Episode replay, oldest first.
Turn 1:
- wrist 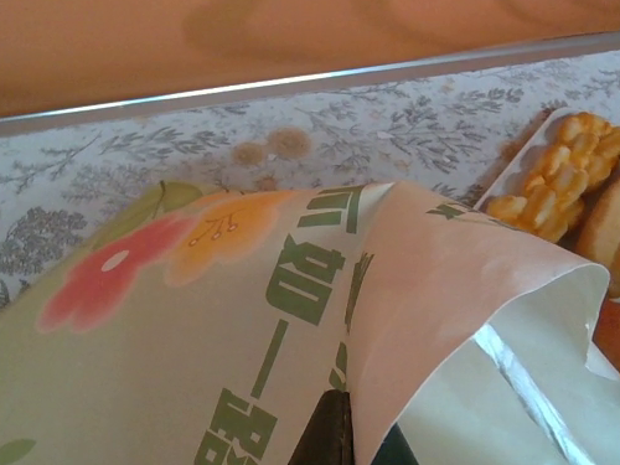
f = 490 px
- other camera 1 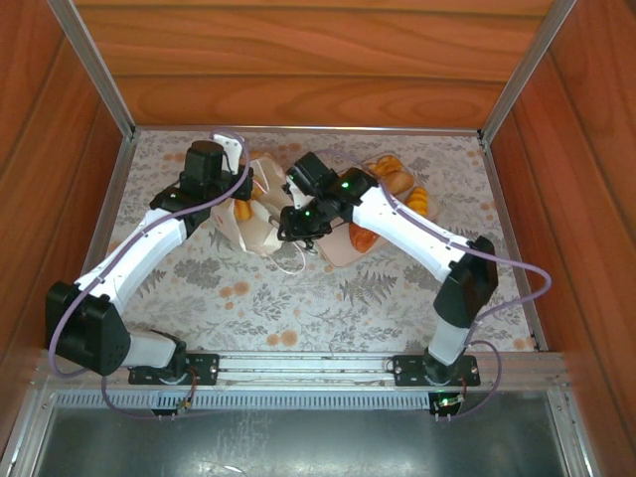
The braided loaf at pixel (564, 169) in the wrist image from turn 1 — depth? Approximately 42.8 centimeters.
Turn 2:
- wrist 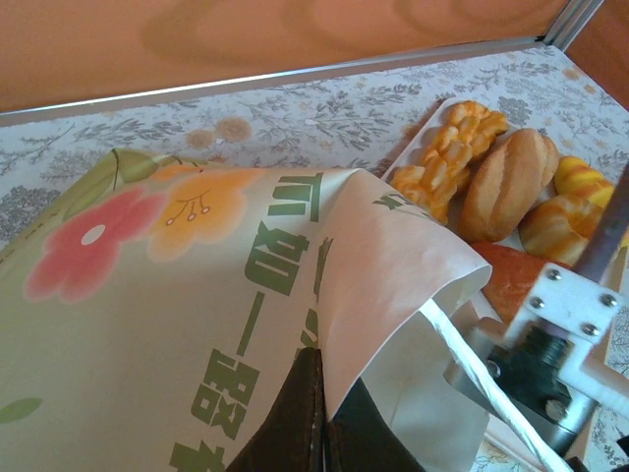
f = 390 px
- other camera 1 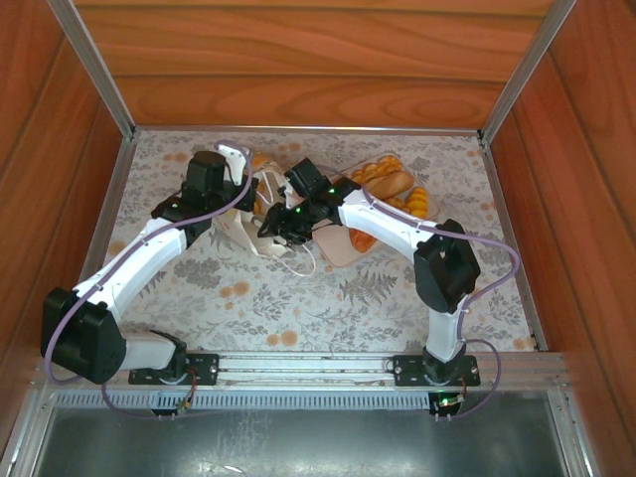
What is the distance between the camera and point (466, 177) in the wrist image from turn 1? Approximately 45.0 centimeters.
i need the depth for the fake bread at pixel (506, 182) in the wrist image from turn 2 Approximately 39.6 centimeters.
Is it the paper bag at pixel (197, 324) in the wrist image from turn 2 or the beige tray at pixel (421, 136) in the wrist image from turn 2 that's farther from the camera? The beige tray.
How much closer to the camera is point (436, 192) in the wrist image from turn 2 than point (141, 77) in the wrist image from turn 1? 7.0 centimeters.
